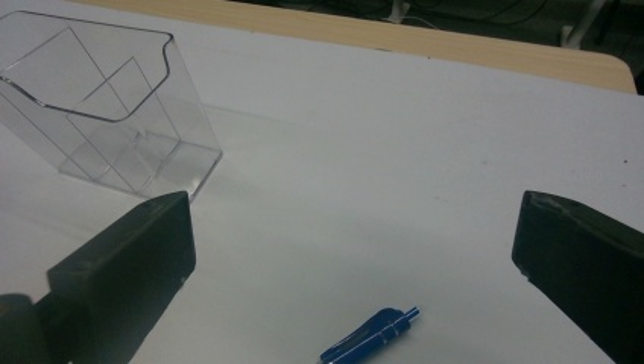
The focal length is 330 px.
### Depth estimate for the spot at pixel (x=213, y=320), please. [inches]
7.5 inches

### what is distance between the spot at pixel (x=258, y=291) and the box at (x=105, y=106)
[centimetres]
14.8 centimetres

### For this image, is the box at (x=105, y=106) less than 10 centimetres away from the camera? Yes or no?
no

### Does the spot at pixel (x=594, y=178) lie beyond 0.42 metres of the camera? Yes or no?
no

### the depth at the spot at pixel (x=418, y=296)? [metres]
0.192 metres

